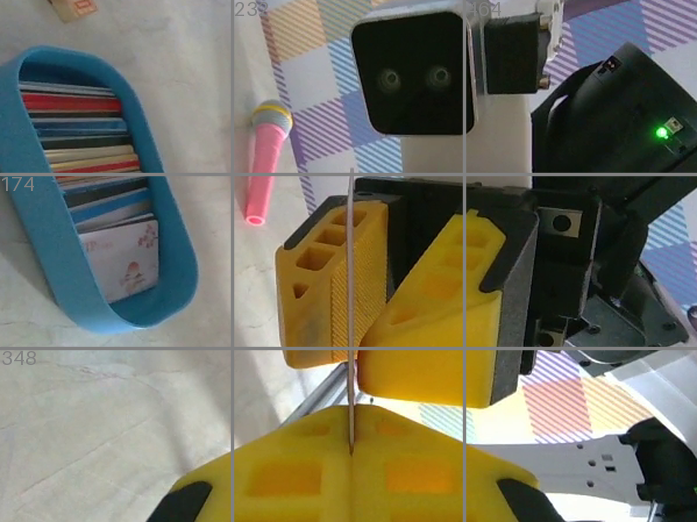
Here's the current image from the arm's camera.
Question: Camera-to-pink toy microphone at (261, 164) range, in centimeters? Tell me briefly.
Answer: 56.4 cm, roughly.

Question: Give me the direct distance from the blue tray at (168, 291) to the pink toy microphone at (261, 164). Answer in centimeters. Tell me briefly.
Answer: 25.1 cm

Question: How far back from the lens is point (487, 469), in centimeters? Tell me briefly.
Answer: Roughly 6.5 cm from the viewpoint.

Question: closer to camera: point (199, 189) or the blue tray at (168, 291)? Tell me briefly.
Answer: I'd say the blue tray at (168, 291).

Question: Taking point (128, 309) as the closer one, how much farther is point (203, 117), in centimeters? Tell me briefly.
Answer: Depth difference is 16.5 cm.

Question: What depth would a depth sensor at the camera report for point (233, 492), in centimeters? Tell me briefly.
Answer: 6.0 cm, roughly.

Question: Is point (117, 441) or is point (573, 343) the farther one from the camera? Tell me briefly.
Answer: Looks like point (117, 441).

